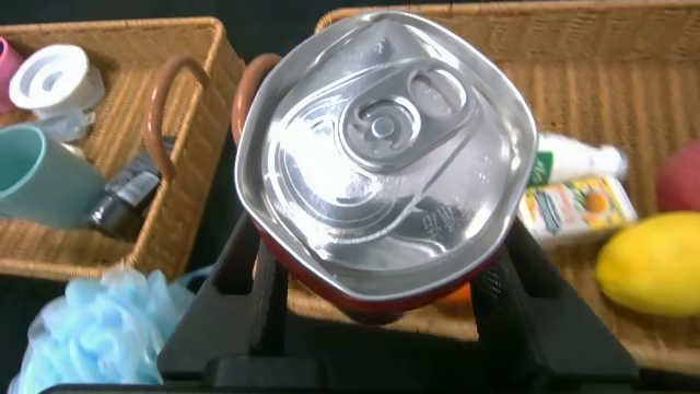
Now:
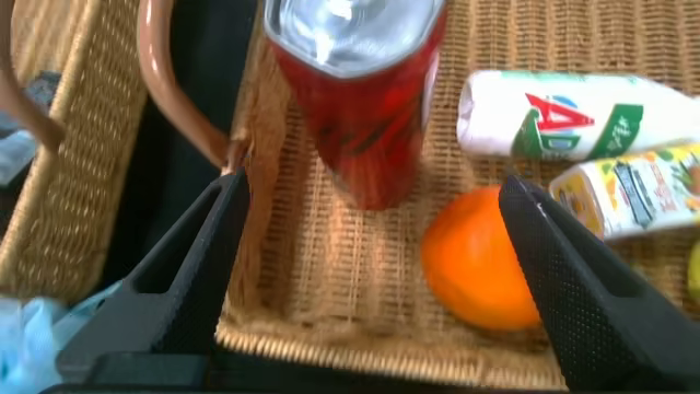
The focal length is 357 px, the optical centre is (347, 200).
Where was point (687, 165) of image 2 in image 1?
[585, 192]
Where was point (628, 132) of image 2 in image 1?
[544, 170]
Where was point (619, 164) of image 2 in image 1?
[538, 192]
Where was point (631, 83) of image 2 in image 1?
[545, 138]
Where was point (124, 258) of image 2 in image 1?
[201, 259]
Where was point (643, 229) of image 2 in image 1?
[553, 234]
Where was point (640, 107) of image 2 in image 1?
[550, 154]
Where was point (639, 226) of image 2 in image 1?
[550, 232]
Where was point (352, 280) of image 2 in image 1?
hidden
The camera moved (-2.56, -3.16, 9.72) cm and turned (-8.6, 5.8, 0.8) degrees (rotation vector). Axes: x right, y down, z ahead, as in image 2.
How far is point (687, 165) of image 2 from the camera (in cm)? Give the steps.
In image 1: (585, 192)
Lens distortion: small
With the camera's turn undone = (585, 192) rotated by (8.6, -5.8, -0.8) degrees = (538, 137)
Shift in x = 538 − 687 = -149 px
Pixels from centre = 538 − 347 = 191 px
Depth = (focal length × move right − pixels from centre × move ahead) ÷ shift = (357 × (-2.56) − 191 × 9.72) ÷ (-149) = (-913.92 − 1856.52) ÷ (-149) = -2770.44 ÷ (-149) = 18.6 cm
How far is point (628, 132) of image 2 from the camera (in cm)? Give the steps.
In image 1: (544, 170)
Lens distortion: small
With the camera's turn undone = (544, 170) rotated by (8.6, -5.8, -0.8) degrees = (502, 115)
Shift in x = 502 − 628 = -126 px
Pixels from centre = 502 − 347 = 155 px
Depth = (focal length × move right − pixels from centre × move ahead) ÷ shift = (357 × (-2.56) − 155 × 9.72) ÷ (-126) = (-913.92 − 1506.6) ÷ (-126) = -2420.52 ÷ (-126) = 19.2 cm
